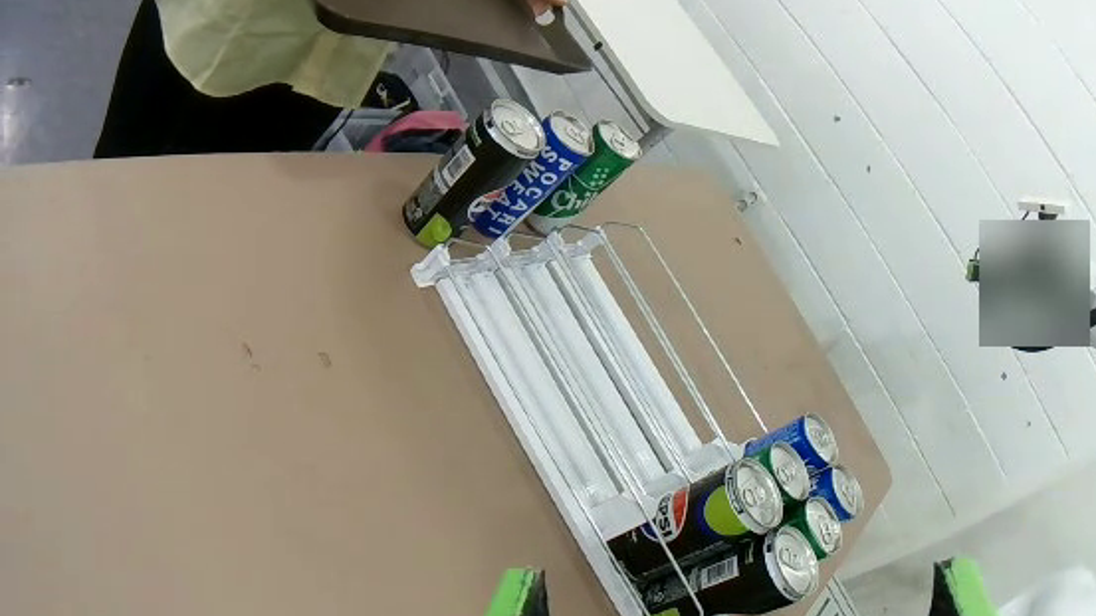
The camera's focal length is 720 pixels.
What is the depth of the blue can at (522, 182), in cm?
62.9
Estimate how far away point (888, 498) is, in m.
2.047
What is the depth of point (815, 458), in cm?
60.9
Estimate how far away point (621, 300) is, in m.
0.773
